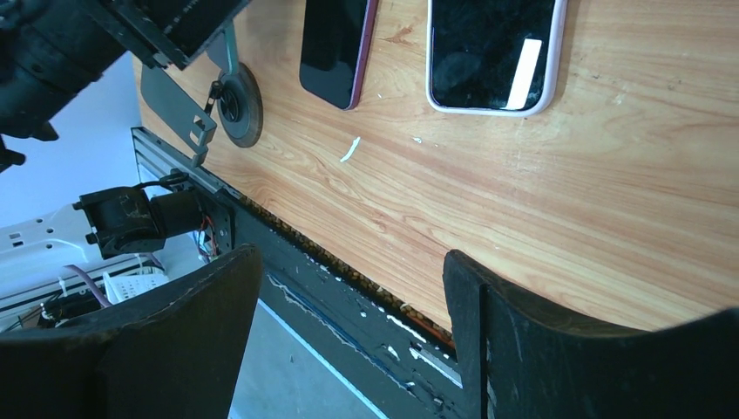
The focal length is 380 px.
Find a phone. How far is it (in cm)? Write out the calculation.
Location: (493, 47)
Endpoints: (427, 58), (559, 58)
Apparent size = 559 - 427 = 132 px
Real size ≈ 7.5 cm
Depth = focal length · real size / apparent size = 380 · 7.5 / 132 = 21.6 cm
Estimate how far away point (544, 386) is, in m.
0.064
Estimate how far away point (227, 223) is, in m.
0.511
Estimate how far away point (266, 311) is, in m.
0.510
